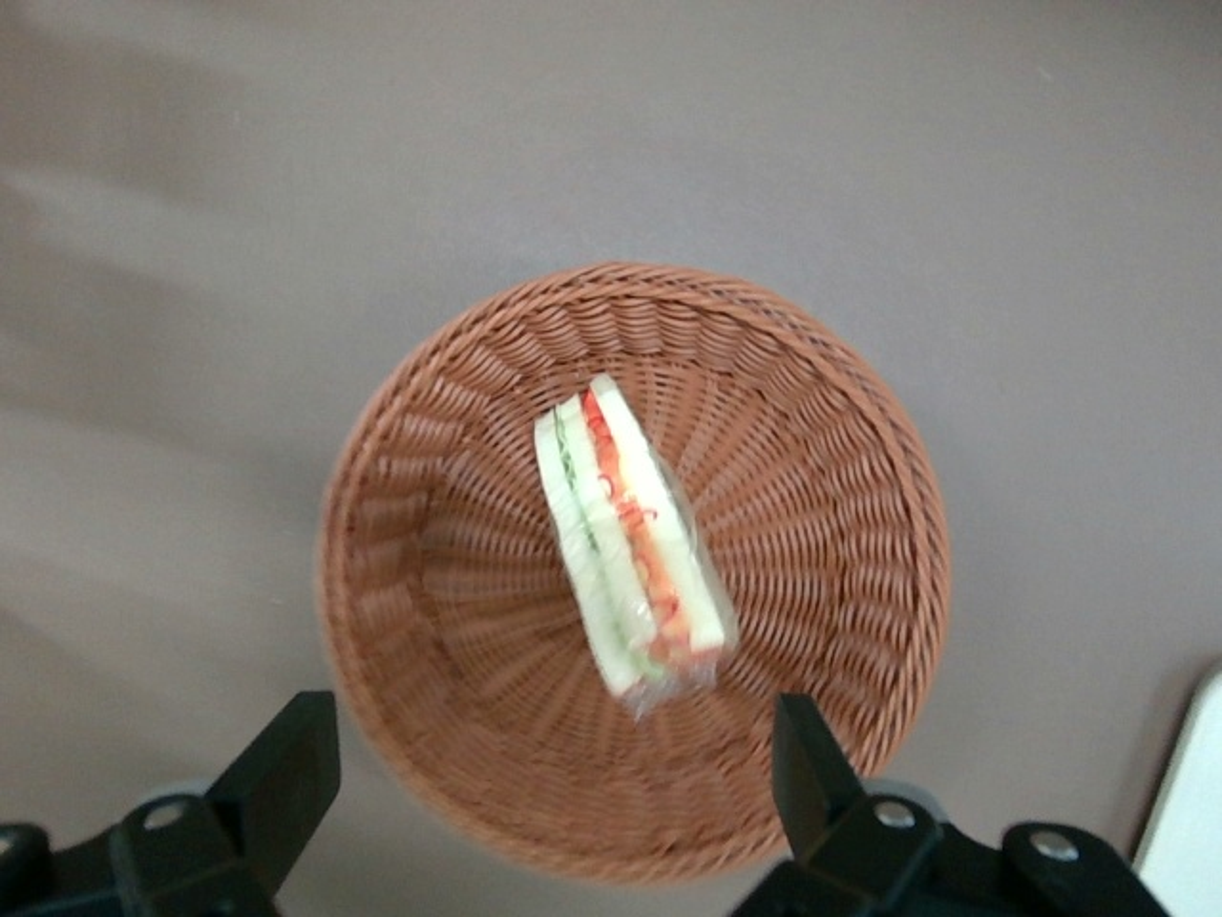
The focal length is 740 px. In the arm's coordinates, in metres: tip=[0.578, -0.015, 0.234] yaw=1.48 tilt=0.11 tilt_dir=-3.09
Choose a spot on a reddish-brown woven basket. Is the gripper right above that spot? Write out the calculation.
Reddish-brown woven basket: pixel (428, 574)
Going straight down, the gripper lands at: (589, 583)
Gap right in the image ≈ -0.089 m
Gap up in the image ≈ -0.013 m
Image right, in the arm's axes = (cos(yaw), sin(yaw)) = (cos(1.48), sin(1.48)) = (0.091, 0.996)
Image up, in the arm's axes = (-sin(yaw), cos(yaw)) = (-0.996, 0.091)
Move = gap right · image right + gap up · image up = -0.089 · (0.091, 0.996) + (-0.013) · (-0.996, 0.091) = (0.005, -0.090) m
Goal = tip + move = (0.578, -0.015) + (0.005, -0.090) = (0.583, -0.105) m
Distance to move = √(0.005² + (-0.090)²) = 0.090 m
Lined up (within 0.02 m)? 0.090 ≥ 0.02, so no
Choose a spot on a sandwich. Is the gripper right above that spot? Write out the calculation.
Sandwich: pixel (631, 533)
Going straight down, the gripper lands at: (589, 583)
Gap right in the image ≈ 0.016 m
Gap up in the image ≈ 0.020 m
Image right, in the arm's axes = (cos(yaw), sin(yaw)) = (cos(1.48), sin(1.48)) = (0.091, 0.996)
Image up, in the arm's axes = (-sin(yaw), cos(yaw)) = (-0.996, 0.091)
Move = gap right · image right + gap up · image up = 0.016 · (0.091, 0.996) + 0.020 · (-0.996, 0.091) = (-0.018, 0.018) m
Goal = tip + move = (0.578, -0.015) + (-0.018, 0.018) = (0.560, 0.003) m
Distance to move = √((-0.018)² + 0.018²) = 0.025 m
Lined up (within 0.02 m)? 0.025 ≥ 0.02, so no
